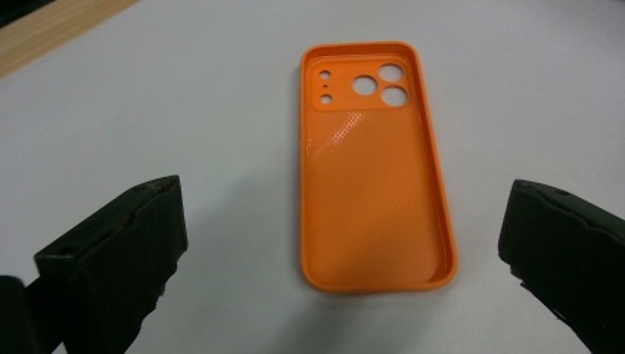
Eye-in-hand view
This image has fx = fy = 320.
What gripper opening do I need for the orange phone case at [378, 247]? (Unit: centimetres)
The orange phone case at [378, 247]: about 7.6 cm.
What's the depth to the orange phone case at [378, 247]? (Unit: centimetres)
Looks like 16.5 cm.
